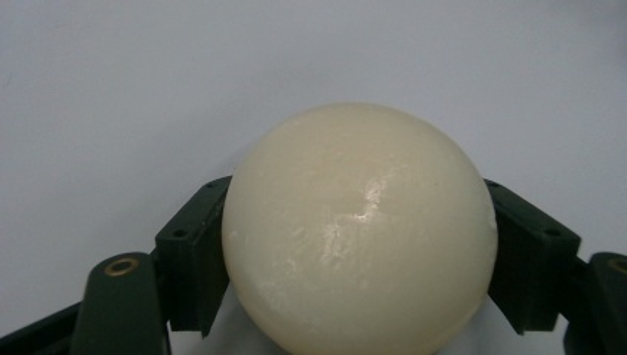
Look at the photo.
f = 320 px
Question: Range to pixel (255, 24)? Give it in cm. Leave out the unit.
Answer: 15.3

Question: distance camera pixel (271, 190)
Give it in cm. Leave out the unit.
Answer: 7.2

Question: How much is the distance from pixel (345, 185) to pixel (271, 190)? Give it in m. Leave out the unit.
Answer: 0.016

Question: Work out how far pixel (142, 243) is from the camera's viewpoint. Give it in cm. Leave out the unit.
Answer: 10.7

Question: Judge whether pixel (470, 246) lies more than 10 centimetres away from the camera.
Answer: no

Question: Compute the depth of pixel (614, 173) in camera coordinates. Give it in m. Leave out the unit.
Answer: 0.115

